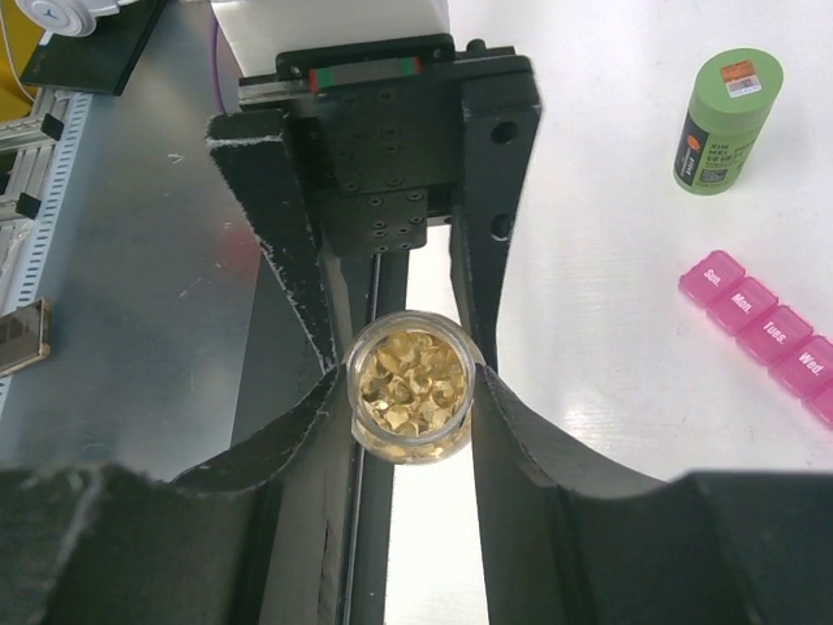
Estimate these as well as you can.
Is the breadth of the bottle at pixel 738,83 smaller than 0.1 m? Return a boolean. True
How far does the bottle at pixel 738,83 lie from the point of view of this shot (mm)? Around 321 mm.
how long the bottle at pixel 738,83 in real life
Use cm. 10.6 cm, roughly.
